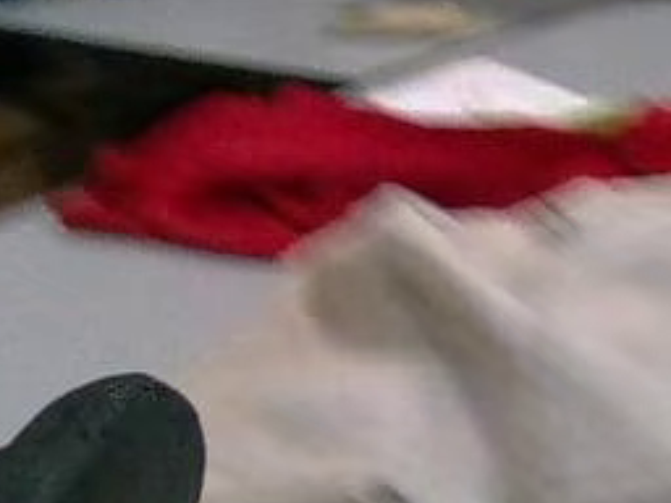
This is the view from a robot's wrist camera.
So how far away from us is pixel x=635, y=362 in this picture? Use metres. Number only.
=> 0.286
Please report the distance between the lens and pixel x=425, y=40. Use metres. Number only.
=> 0.877
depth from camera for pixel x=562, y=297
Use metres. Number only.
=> 0.319
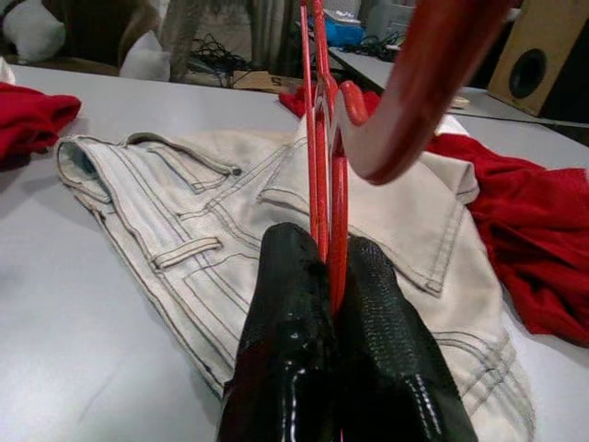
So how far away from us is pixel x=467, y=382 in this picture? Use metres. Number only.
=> 0.168
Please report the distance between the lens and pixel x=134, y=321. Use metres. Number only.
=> 0.210
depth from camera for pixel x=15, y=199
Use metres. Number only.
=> 0.293
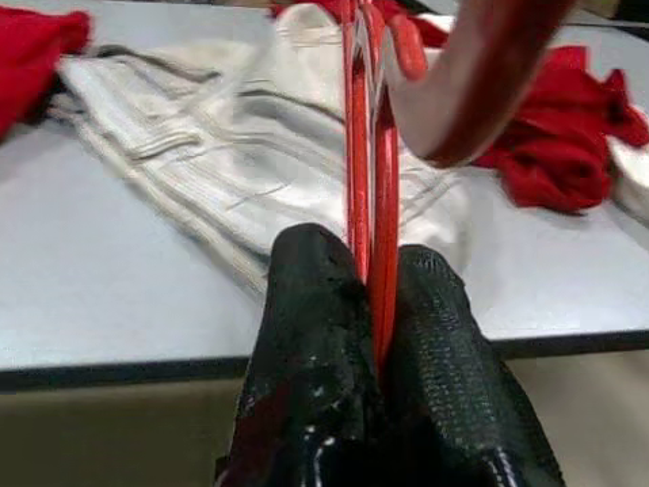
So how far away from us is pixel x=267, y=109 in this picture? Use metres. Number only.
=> 0.367
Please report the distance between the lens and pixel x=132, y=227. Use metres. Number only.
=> 0.303
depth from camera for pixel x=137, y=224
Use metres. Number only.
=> 0.306
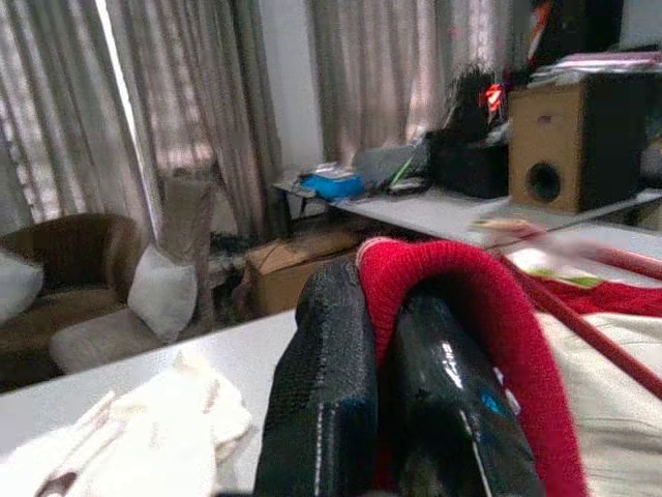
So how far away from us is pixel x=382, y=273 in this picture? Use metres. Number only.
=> 0.071
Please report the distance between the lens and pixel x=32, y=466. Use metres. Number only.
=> 0.311
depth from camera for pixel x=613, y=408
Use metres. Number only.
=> 0.355
